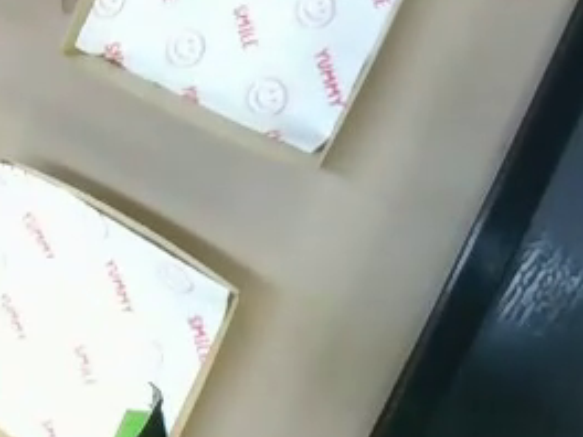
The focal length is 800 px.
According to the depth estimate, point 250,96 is thirty-five centimetres from the camera.
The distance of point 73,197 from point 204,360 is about nine centimetres.
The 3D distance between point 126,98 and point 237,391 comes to fourteen centimetres.
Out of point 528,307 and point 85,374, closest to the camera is point 528,307.
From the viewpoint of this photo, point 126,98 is thirty-six centimetres away.
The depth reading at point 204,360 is thirty-five centimetres.
